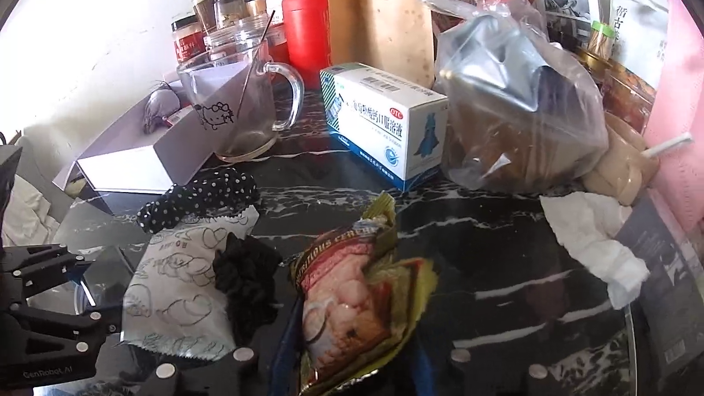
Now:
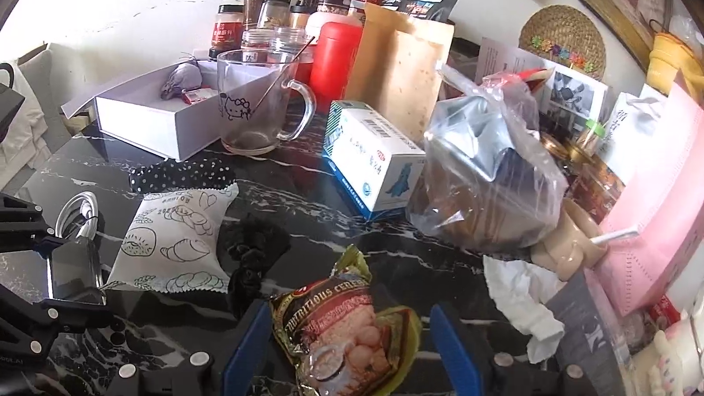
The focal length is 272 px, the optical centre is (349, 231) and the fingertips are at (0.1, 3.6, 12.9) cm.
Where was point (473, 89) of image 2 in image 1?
[473, 11]
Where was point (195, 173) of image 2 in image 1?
[209, 195]
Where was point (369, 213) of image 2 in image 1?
[402, 183]
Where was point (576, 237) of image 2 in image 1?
[628, 154]
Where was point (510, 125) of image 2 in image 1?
[533, 40]
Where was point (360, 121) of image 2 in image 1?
[359, 82]
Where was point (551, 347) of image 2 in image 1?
[634, 288]
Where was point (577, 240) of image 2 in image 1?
[630, 157]
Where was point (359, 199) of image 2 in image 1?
[386, 170]
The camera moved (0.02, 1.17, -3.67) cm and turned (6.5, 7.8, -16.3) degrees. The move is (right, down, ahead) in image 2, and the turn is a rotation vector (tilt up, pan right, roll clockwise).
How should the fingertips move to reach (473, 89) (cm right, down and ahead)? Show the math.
Match in image 1: (473, 11)
Lens distortion: too large to triangulate
Depth by eye ≈ 20.9 cm
Right of the camera ≈ 11.7 cm
Down from the camera ≈ -13.3 cm
From the fingertips = (right, down, depth) - fingertips = (11.7, -13.3, 20.9) - (0.1, 3.6, 12.9) = (11.6, -16.9, 8.0) cm
Between the fingers? no
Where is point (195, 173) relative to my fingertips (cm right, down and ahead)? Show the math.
Match in image 1: (209, 195)
Lens distortion: too large to triangulate
Depth by eye ≈ 19.6 cm
Right of the camera ≈ -12.8 cm
Down from the camera ≈ -4.8 cm
From the fingertips = (right, down, depth) - fingertips = (-12.8, -4.8, 19.6) - (0.1, 3.6, 12.9) = (-12.9, -8.4, 6.7) cm
Between the fingers? no
